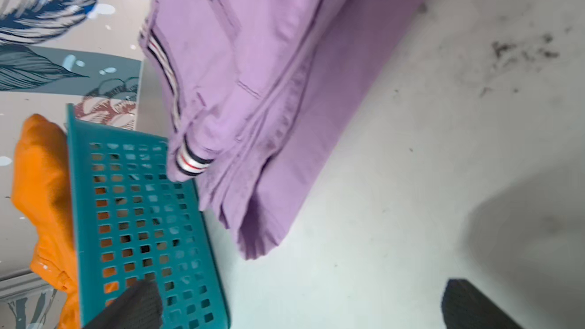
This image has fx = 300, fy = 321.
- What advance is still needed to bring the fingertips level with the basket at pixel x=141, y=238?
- The forward offset of the basket at pixel x=141, y=238 from the gripper's fingertips along the tool axis is 11.6 cm.
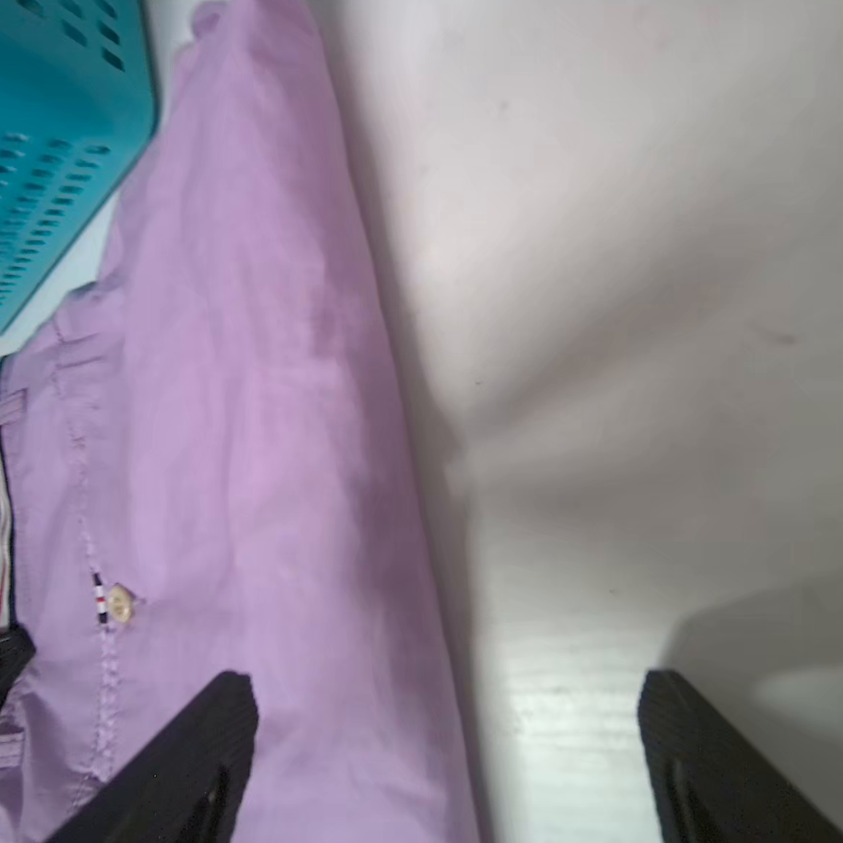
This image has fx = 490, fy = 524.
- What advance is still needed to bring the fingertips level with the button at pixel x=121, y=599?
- The forward offset of the button at pixel x=121, y=599 from the gripper's fingertips along the tool axis is 8.5 cm.
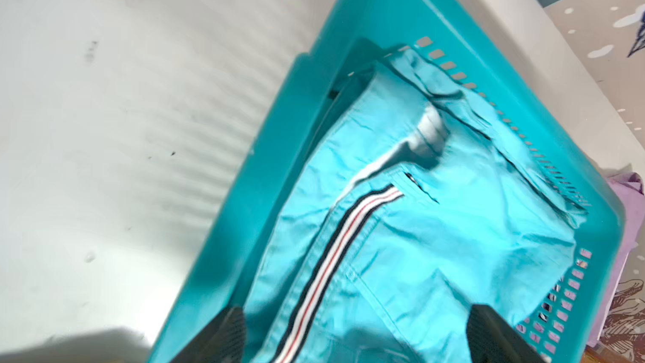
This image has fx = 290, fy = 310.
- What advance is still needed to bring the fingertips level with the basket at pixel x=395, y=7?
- The forward offset of the basket at pixel x=395, y=7 from the gripper's fingertips along the tool axis is 9.8 cm.
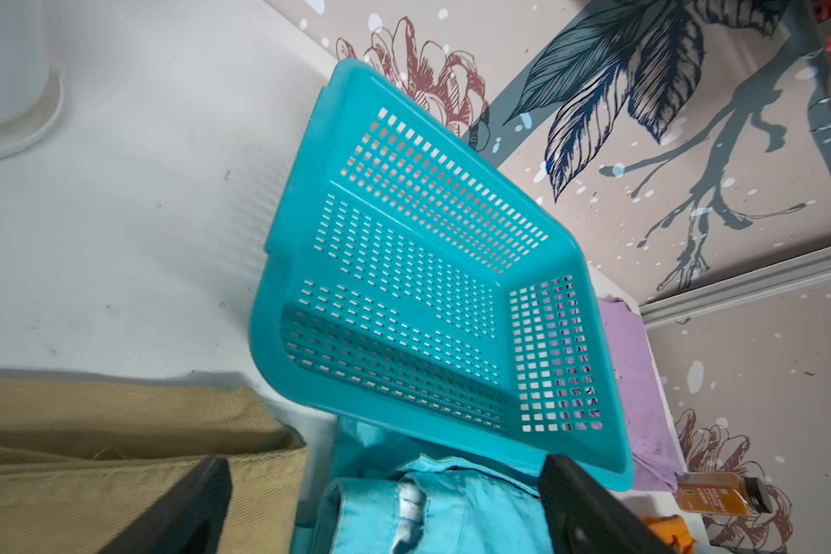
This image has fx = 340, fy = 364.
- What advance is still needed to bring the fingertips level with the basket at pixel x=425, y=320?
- The forward offset of the basket at pixel x=425, y=320 from the gripper's fingertips along the tool axis is 23.9 cm.
